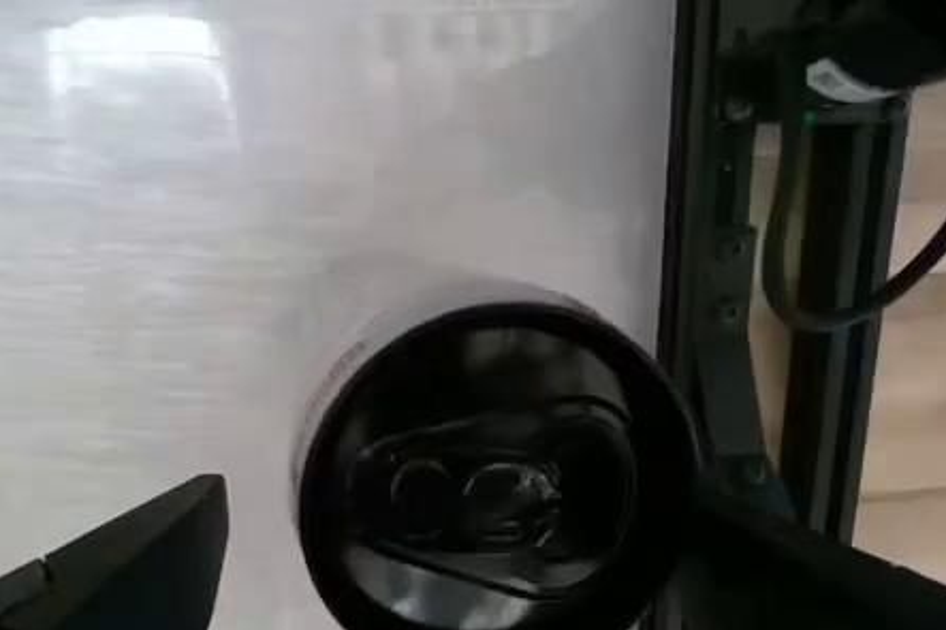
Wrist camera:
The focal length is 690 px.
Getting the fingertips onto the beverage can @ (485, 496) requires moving 0.4 cm to the right, 0.8 cm up and 1.2 cm back.
